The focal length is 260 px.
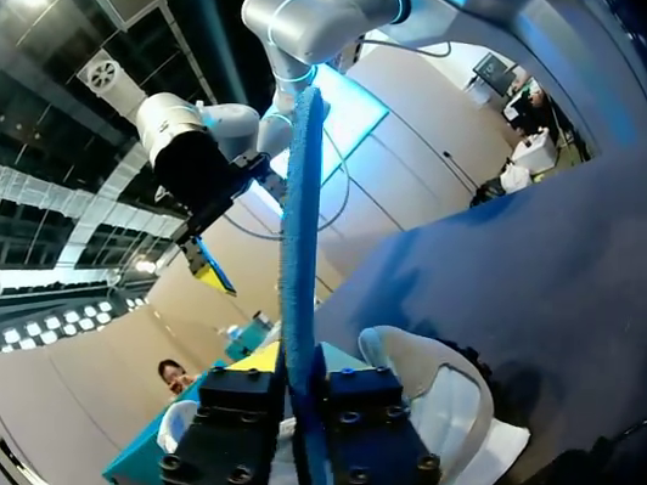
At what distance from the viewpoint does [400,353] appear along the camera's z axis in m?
0.105

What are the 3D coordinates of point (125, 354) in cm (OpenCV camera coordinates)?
(-180.9, 104.8, 169.4)

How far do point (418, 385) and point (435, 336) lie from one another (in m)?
0.199

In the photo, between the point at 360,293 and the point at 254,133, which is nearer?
the point at 254,133

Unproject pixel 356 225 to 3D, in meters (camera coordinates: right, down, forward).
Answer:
(0.284, -0.144, 2.165)

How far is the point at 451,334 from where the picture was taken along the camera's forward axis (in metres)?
0.240

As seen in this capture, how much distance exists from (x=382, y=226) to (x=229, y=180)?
2000mm

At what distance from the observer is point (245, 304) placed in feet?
7.382

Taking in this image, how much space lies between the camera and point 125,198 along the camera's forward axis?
465.1 cm

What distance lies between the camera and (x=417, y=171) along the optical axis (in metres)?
2.155

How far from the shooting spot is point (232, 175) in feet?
0.813

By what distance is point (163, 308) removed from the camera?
7.522 feet

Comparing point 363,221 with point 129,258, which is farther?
point 129,258

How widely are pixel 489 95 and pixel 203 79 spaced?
16.231 feet

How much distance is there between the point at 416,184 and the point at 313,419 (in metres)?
2.309

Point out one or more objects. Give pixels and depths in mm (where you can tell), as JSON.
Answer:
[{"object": "shoe", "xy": [438, 392]}, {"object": "insole", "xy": [302, 227], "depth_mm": 85}]

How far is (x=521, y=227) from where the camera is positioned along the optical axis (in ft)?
0.851

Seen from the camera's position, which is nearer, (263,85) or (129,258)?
(263,85)
